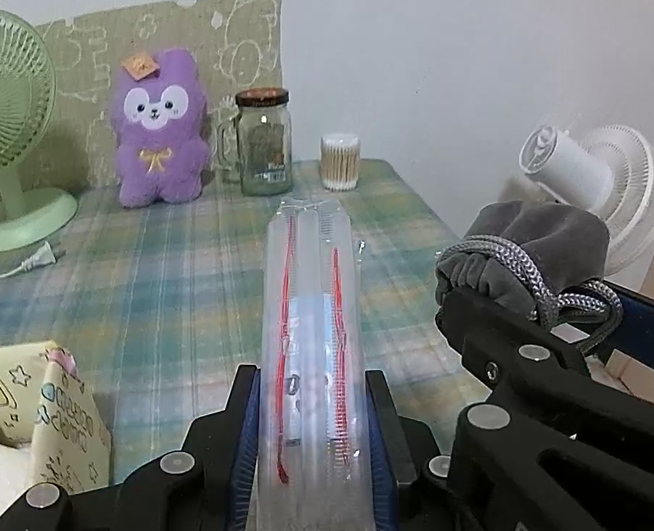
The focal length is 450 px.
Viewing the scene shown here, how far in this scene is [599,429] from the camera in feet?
0.209

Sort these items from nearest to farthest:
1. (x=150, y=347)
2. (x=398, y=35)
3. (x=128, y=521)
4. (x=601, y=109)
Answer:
(x=128, y=521)
(x=150, y=347)
(x=398, y=35)
(x=601, y=109)

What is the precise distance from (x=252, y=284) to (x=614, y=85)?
0.893 meters

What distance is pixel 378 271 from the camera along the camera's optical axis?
459 millimetres

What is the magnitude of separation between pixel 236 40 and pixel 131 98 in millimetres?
180

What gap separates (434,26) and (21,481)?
779 mm

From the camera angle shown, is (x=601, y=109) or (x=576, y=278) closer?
(x=576, y=278)

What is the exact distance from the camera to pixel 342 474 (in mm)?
93

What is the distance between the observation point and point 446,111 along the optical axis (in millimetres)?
739

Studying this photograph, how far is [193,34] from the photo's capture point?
57.6cm

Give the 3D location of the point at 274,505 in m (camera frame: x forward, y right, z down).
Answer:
(0.092, -0.012, 0.056)

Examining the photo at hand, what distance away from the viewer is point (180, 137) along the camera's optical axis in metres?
0.565

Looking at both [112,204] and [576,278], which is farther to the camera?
[112,204]

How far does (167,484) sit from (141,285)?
0.404m

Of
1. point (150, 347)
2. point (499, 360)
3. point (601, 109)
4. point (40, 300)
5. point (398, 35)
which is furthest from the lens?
point (601, 109)

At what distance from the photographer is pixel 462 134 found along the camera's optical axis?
76.9 centimetres

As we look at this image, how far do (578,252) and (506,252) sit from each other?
2.5 centimetres

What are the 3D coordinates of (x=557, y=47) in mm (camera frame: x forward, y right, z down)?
(712, 454, -422)

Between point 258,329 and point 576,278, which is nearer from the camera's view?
point 576,278

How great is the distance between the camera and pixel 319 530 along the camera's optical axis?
8.9 centimetres

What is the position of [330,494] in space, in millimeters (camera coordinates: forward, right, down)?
(92, 1, 52)

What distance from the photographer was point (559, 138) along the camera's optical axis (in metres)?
0.621

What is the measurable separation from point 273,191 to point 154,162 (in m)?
0.169
